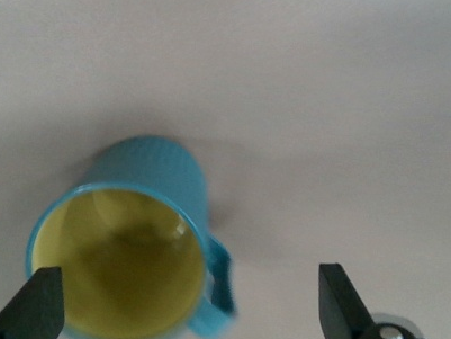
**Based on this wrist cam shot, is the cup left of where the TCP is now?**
Yes.

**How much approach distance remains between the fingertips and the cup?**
The cup: 4.1 inches.

